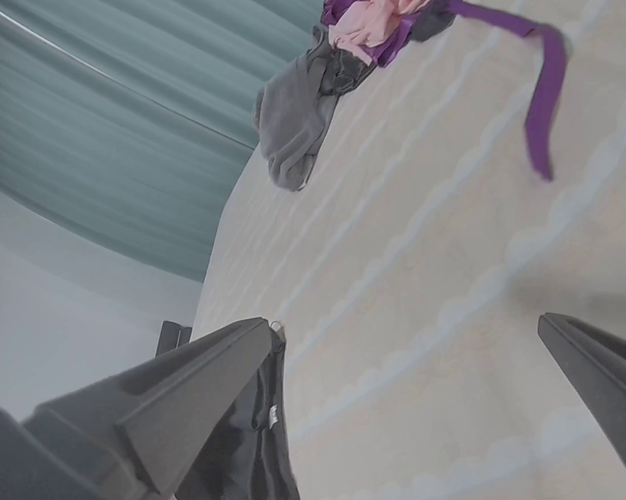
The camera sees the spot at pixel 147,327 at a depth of 2.58 m.
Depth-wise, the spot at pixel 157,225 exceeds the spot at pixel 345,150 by 2.02 m.
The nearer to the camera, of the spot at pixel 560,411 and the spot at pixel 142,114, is the spot at pixel 560,411.
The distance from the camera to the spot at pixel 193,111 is 1.66 m.
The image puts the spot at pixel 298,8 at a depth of 1.20 m.
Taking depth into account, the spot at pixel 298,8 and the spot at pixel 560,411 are 1.69 m apart.
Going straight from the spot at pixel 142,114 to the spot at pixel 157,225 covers 0.96 m.
